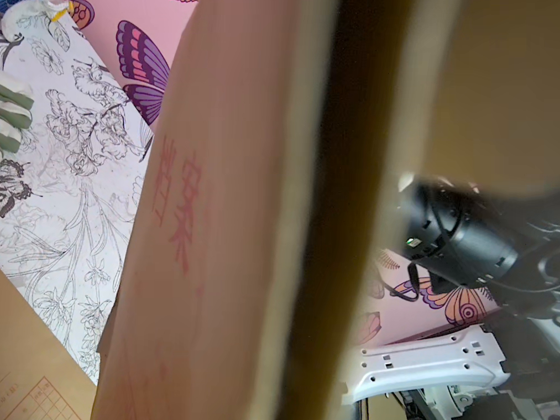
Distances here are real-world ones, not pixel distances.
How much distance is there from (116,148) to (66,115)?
0.303ft

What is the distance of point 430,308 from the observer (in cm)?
82.8

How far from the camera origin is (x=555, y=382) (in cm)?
49.3

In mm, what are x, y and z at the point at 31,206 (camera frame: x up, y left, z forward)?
(6, 295, 393)

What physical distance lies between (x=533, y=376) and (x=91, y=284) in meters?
0.533

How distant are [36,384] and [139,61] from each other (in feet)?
1.971

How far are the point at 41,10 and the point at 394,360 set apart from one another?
72.0 cm

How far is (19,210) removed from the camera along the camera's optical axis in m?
0.377

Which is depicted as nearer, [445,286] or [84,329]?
[445,286]

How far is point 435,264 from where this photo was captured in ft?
1.037

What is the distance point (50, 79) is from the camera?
1.731 feet

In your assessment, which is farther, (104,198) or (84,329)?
(104,198)

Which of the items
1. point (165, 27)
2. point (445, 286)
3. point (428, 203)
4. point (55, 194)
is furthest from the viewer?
point (165, 27)

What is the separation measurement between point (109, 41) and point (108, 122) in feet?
0.676

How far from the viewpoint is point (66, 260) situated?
1.318ft

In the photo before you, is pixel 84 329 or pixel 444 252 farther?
pixel 84 329

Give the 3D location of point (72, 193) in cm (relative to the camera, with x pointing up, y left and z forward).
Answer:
(2.4, 28.0, 46.0)

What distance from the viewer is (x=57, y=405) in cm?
31.0

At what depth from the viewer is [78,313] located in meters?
0.383

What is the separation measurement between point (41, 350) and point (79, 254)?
130mm

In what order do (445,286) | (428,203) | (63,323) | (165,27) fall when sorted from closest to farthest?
1. (428,203)
2. (445,286)
3. (63,323)
4. (165,27)

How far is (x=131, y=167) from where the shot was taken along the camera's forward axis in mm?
603

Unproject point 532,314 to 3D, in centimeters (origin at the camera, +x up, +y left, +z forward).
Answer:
(-8.1, -19.4, 34.8)
